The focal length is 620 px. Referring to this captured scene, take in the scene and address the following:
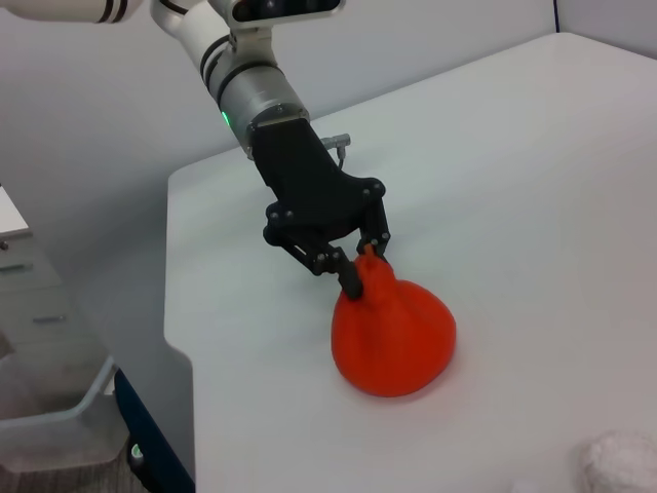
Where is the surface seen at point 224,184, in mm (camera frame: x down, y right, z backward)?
(-79, -138, -774)

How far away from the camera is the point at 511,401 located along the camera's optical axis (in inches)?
14.72

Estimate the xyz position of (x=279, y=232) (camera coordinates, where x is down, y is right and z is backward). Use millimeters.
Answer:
(-10, -38, -423)

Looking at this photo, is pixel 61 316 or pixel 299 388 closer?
pixel 299 388

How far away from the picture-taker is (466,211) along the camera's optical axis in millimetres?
568

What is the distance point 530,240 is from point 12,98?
633mm

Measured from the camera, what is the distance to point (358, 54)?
33.97 inches

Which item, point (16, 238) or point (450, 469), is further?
point (16, 238)

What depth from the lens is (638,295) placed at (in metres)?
0.419

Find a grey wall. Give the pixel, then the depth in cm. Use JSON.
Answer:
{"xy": [91, 123], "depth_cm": 80.5}

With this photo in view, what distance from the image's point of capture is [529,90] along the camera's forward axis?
75.5cm

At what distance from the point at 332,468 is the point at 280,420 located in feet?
0.191

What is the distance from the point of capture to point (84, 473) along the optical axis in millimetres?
1581

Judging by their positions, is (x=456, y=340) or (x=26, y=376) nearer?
(x=456, y=340)

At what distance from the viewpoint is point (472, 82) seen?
32.65 inches

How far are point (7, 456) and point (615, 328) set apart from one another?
1621 mm

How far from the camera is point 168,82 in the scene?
2.663ft

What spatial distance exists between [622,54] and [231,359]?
2.002 feet
